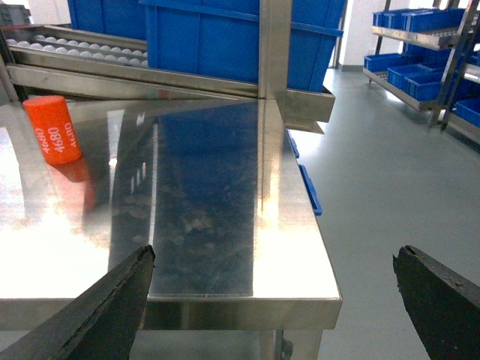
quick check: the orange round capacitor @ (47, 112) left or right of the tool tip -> I'd say left.
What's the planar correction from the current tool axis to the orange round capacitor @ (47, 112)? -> It's 0.263 m left and 0.036 m down in the gripper's frame.
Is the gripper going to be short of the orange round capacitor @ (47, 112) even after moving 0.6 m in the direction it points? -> no
